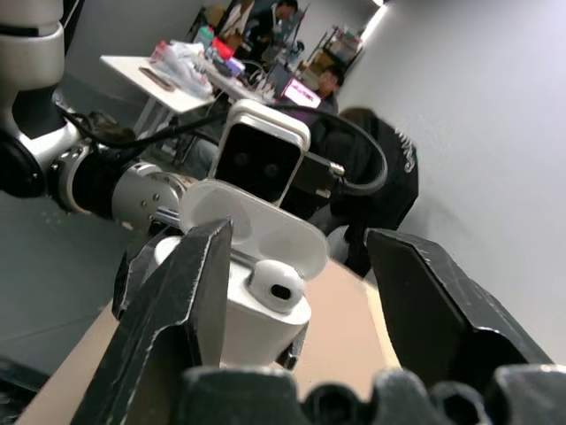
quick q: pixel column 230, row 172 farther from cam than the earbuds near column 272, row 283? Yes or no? yes
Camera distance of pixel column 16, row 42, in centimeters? 22
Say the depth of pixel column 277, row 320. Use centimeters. 14
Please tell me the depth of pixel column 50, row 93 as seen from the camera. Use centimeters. 26
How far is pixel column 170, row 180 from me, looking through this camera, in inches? 11
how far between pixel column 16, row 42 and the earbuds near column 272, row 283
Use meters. 0.23
